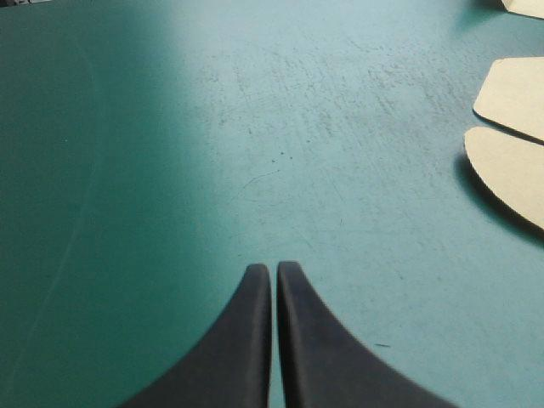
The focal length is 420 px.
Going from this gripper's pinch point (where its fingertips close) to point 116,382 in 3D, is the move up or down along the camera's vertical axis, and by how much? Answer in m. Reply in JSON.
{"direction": "down", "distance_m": 0.087}

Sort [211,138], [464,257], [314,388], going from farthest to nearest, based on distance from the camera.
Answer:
[211,138] > [464,257] > [314,388]

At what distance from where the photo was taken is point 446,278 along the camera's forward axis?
294 mm

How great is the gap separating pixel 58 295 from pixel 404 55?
0.432 metres

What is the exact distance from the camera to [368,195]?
348mm

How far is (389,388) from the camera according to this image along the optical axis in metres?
0.062

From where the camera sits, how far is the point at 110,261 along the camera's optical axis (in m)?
0.311

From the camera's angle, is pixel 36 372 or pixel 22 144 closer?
pixel 36 372

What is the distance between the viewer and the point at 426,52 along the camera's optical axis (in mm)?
502

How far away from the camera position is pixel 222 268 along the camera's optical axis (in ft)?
0.998

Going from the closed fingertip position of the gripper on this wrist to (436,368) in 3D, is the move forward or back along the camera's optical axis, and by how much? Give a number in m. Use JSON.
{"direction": "forward", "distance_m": 0.132}

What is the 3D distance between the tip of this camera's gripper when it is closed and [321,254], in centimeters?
19.5

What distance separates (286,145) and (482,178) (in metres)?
0.170

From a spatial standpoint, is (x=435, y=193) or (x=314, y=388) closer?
(x=314, y=388)

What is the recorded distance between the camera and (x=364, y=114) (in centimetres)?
42.3

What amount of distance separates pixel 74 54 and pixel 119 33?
2.65 inches

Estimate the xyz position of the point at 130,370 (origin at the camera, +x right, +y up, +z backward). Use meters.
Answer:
(-0.083, -0.113, -0.257)

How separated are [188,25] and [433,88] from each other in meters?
0.324

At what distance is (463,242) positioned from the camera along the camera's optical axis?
0.314 m

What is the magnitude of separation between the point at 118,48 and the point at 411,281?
1.442 ft

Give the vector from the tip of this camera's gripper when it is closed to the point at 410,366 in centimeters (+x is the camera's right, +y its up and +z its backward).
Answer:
(8.3, -7.9, -13.4)

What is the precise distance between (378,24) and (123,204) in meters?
0.403

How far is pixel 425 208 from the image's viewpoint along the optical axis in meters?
0.337

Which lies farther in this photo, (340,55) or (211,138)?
(340,55)

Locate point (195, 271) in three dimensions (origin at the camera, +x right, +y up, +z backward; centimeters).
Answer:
(-5.3, -6.4, -30.3)

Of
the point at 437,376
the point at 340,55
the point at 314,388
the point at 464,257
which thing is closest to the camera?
the point at 314,388

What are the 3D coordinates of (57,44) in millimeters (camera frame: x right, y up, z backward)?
(-266, 175, -537)
